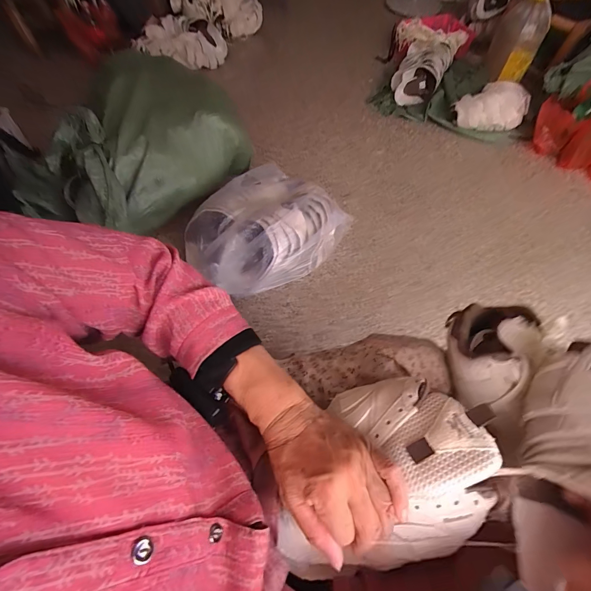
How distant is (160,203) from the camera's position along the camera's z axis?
0.985m

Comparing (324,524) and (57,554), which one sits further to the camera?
(324,524)

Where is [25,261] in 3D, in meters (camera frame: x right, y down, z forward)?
(-0.176, -0.022, 0.213)

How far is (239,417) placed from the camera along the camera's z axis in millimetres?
359

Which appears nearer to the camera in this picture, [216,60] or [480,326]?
[480,326]

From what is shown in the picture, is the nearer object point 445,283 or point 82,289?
point 82,289

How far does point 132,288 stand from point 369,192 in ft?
3.414

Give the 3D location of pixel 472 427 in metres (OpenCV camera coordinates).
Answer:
(0.148, 0.111, 0.275)

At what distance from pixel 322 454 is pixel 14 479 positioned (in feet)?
0.645

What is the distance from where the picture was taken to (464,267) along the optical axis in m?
1.020

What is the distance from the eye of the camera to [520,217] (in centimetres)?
113.9

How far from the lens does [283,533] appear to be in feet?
0.955

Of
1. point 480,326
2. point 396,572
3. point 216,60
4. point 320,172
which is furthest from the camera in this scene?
point 216,60

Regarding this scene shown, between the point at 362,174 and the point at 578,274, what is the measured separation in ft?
2.528

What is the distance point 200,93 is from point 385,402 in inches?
42.94

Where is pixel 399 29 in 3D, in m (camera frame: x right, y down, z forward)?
(0.500, -1.283, 1.576)

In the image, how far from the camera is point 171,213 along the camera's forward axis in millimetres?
1041

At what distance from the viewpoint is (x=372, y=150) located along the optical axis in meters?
1.284

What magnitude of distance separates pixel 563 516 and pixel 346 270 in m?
0.770

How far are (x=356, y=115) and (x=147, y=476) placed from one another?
1481 mm

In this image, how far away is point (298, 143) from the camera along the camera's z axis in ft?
4.098

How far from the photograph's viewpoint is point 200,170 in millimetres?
1093

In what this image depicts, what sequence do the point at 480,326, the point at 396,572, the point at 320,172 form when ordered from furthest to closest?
the point at 320,172 > the point at 480,326 > the point at 396,572
